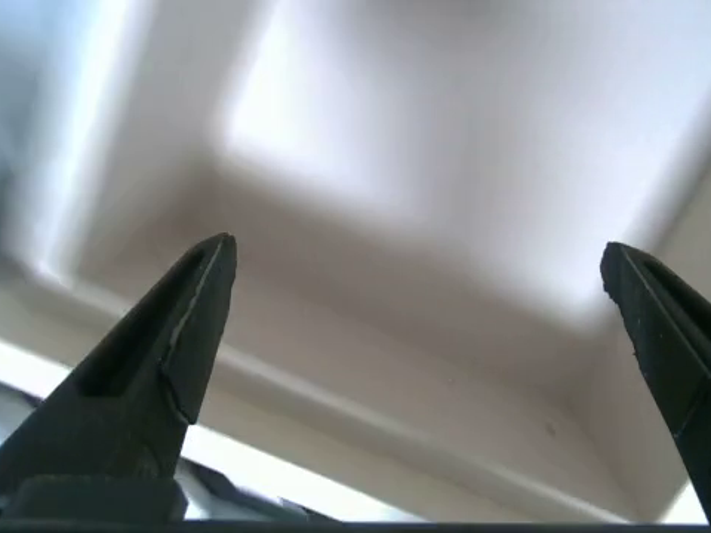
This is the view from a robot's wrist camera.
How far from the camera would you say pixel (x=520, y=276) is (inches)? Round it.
14 inches
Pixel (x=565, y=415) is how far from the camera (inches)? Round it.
14 inches
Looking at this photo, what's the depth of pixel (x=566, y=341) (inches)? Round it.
14 inches
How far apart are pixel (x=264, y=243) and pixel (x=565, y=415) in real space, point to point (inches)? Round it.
10 inches
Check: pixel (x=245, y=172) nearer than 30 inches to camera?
yes
